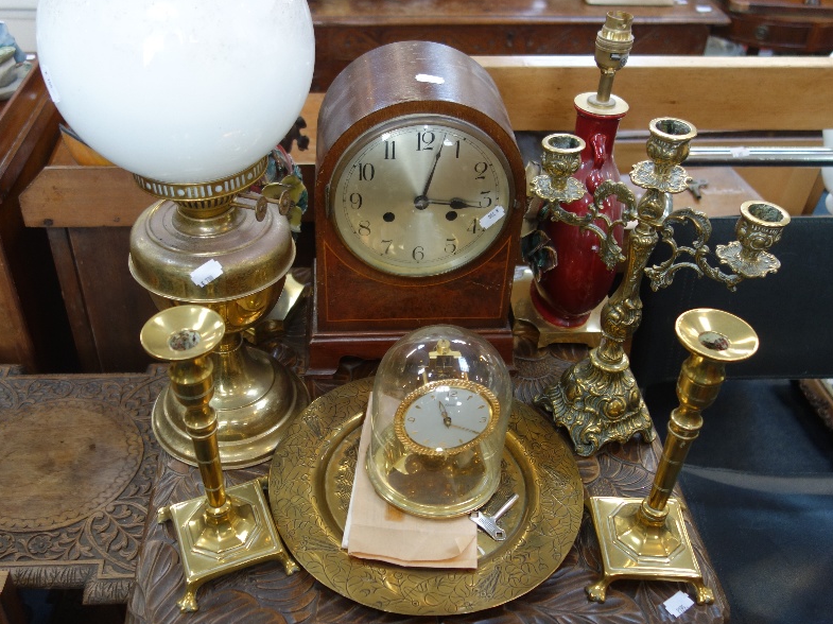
Measured along its longest side, the larger of the clock case near 378,293 and the glass dome near 438,422 is the clock case.
Edge to edge, the clock case near 378,293 spans 194 mm.
The breadth of the glass dome near 438,422 is about 114 mm.
The engraved brass charger near 414,589 is approximately 262 mm in width.
